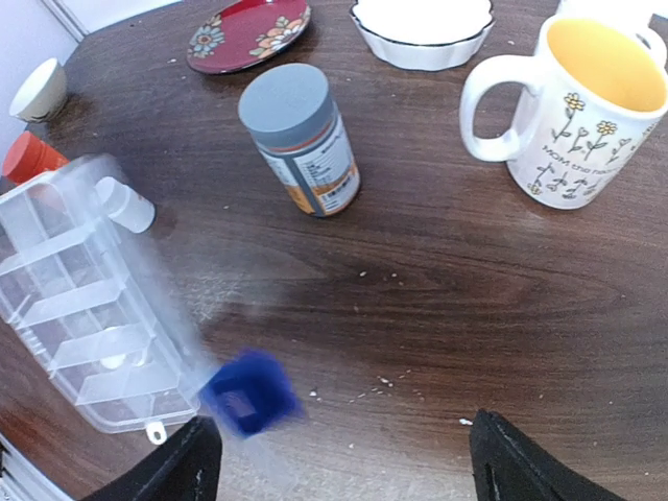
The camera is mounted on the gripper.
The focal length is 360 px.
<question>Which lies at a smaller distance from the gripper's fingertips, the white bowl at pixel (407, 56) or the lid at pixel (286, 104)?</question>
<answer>The lid</answer>
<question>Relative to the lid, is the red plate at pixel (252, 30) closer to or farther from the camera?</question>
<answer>Farther</answer>
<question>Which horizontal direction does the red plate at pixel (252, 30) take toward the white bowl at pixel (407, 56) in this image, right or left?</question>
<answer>Right</answer>
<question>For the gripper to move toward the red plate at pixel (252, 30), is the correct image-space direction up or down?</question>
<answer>Up</answer>
